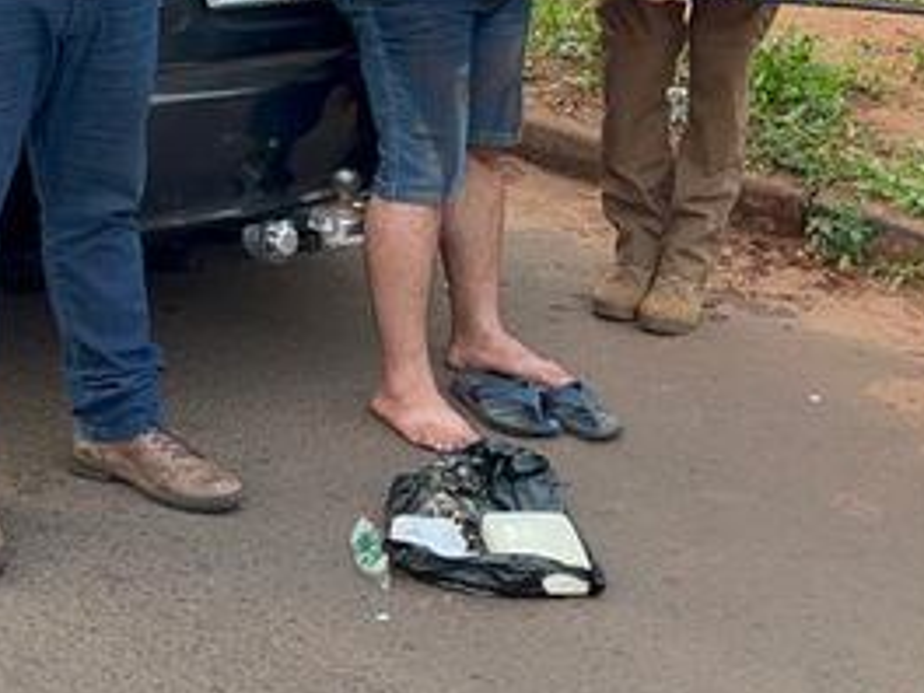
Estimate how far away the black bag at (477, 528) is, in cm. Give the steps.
Edge pixels: (376, 526), (580, 528)
True span ~ 34.0 cm
Apparent span = sqrt((580 - 376)**2 + (528 - 526)**2) = 204 px
Focal length ~ 2170 px
Distance = focal length * true span / apparent span = 2170 * 34.0 / 204 = 361.7 cm
